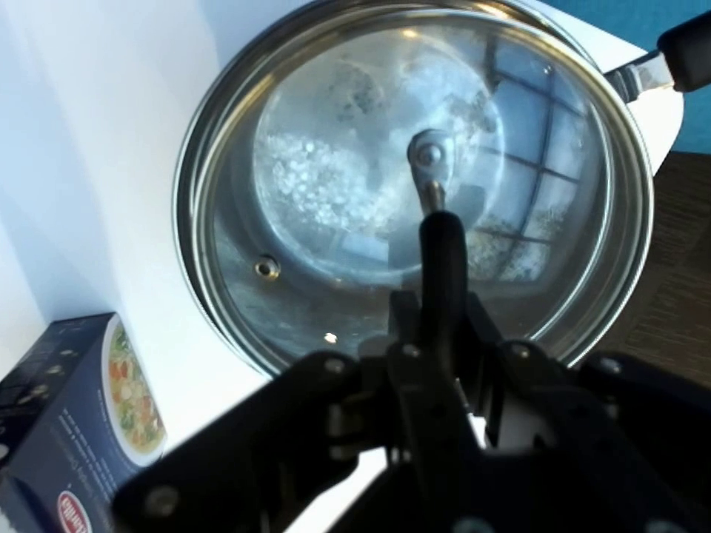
The spot at pixel column 184, row 377 lies at roughly 35.2 cm from the camera.
Between the spot at pixel column 246, row 340 and the spot at pixel column 147, row 58, the one that lies farther from the camera is the spot at pixel column 147, row 58.
Of the spot at pixel column 181, row 177 and the spot at pixel column 140, row 454, the one nearer the lens is the spot at pixel column 181, row 177.
The camera is separated from the spot at pixel column 32, row 382 by 27.1 cm.
Looking through the camera, the spot at pixel column 543, row 434 is about 9.9 cm away.
